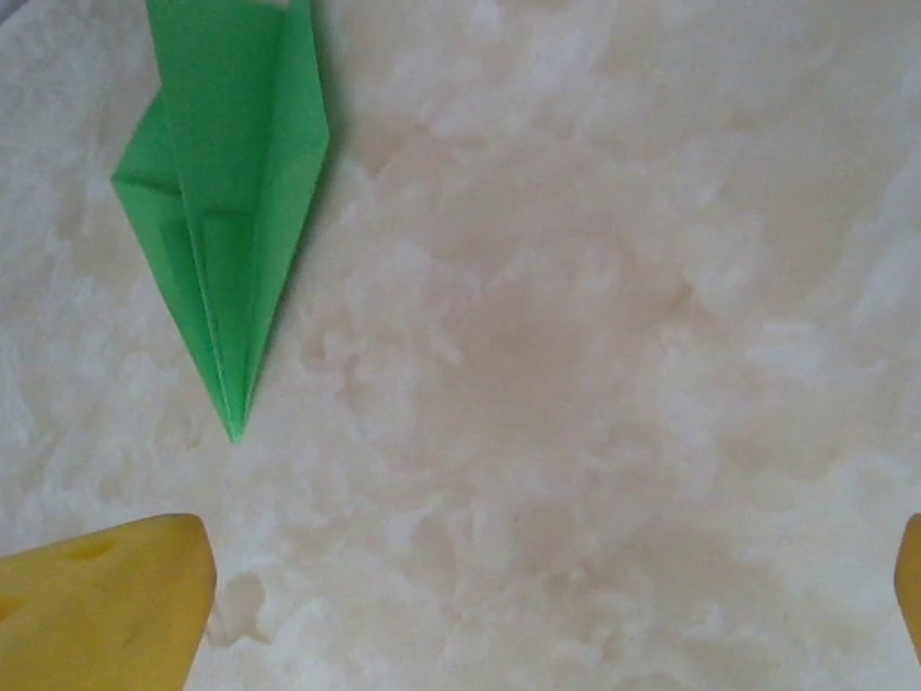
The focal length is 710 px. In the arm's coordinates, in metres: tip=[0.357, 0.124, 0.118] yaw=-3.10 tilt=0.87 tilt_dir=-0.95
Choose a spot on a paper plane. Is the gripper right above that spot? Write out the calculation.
Paper plane: pixel (232, 187)
Going straight down, the gripper lands at: (780, 508)
Gap right in the picture ≈ -0.220 m
Gap up in the picture ≈ 0.129 m
Picture right, in the arm's axes = (cos(yaw), sin(yaw)) = (cos(-3.10), sin(-3.10)) = (-0.999, -0.042)
Picture up, in the arm's axes = (-sin(yaw), cos(yaw)) = (0.042, -0.999)
Move = gap right * picture right + gap up * picture up = -0.220 * (-0.999, -0.042) + 0.129 * (0.042, -0.999) = (0.225, -0.120) m
Goal = tip + move = (0.357, 0.124) + (0.225, -0.120) = (0.582, 0.004) m
Length of the move = sqrt(0.225^2 + (-0.120)^2) = 0.255 m
Lined up (within 0.02 m)? 0.255 >= 0.02, so no
